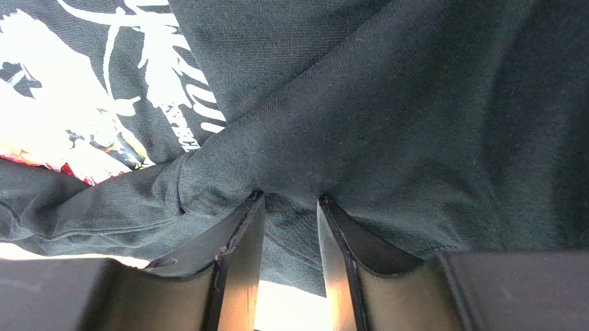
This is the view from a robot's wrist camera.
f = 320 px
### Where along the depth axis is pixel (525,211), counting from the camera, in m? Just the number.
0.116

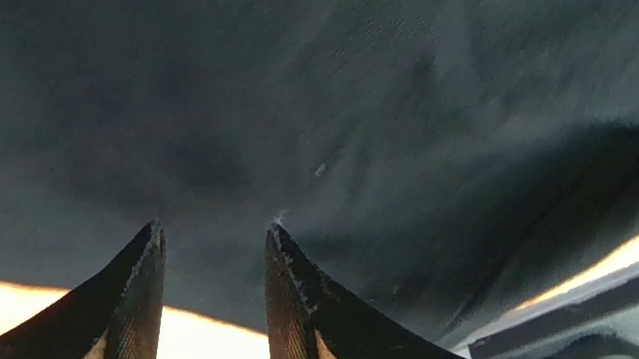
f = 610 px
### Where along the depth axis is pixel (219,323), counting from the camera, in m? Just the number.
0.213

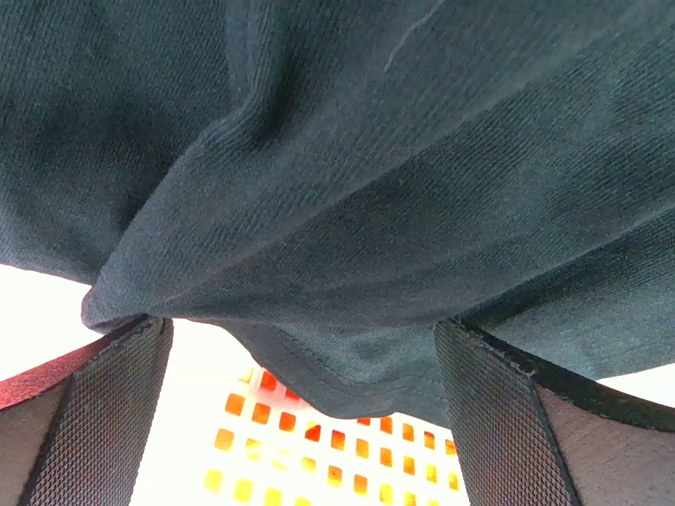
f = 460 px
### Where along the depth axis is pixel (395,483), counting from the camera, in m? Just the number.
0.168

